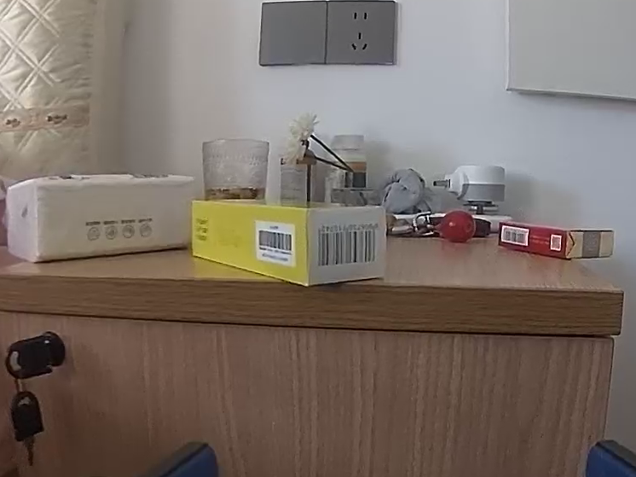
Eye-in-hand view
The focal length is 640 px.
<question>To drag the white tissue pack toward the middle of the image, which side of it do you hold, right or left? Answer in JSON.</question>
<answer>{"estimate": "right"}</answer>
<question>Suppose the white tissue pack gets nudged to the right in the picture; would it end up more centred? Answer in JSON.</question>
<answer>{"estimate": "yes"}</answer>
